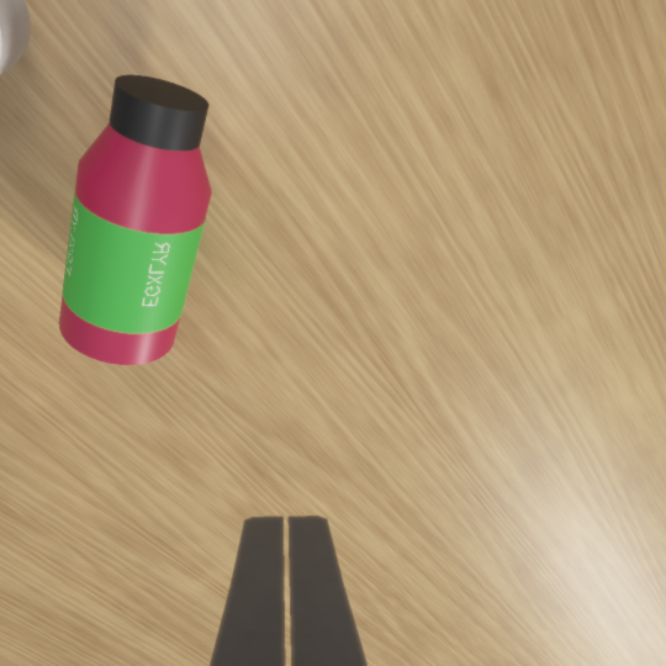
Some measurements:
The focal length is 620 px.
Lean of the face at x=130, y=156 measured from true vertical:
57°
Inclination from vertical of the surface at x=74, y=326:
50°
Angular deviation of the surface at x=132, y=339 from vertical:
72°
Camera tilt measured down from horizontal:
54°
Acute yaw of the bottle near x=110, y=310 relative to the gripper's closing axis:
72°
